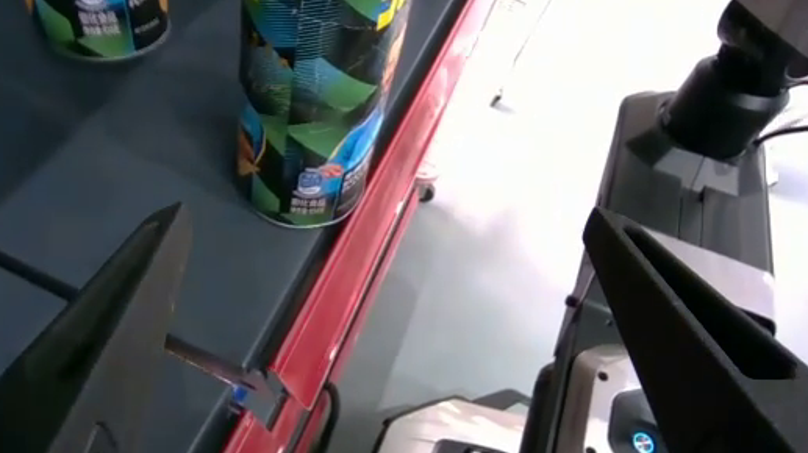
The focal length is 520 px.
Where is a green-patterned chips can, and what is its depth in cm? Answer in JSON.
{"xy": [324, 2], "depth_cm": 15.4}
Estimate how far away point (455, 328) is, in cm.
123.6
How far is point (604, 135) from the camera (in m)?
1.693
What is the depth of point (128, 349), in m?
0.092
